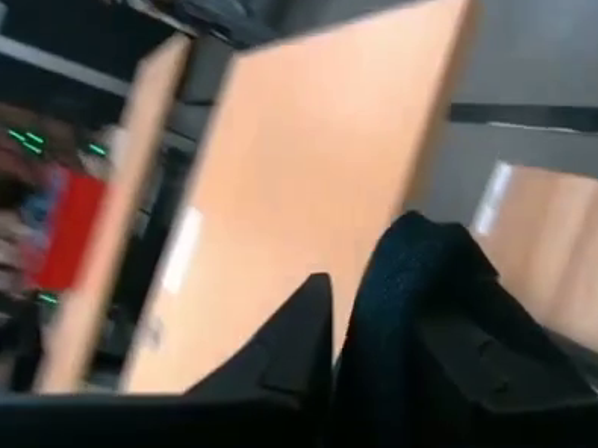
Please tell me the depth of the spot at column 470, row 323 as seen from the camera. Give it in mm.

approx. 79 millimetres

Depth estimate for the spot at column 510, row 261, please. Give it in mm.

approx. 414 millimetres

Nearer to camera: the spot at column 551, row 18, or the spot at column 465, row 288?

the spot at column 465, row 288

what is distance of the spot at column 283, row 108 to the camera
Give it in mm.

approx. 851 millimetres

Is distance camera to the spot at column 535, row 217 smaller than 800 millimetres? Answer yes or no.

yes

From this vantage point, how far off is the spot at column 513, row 330 in mm?

approx. 82 millimetres

How far is it from the spot at column 465, row 288 over to the spot at column 535, row 217 in mm?

approx. 363 millimetres

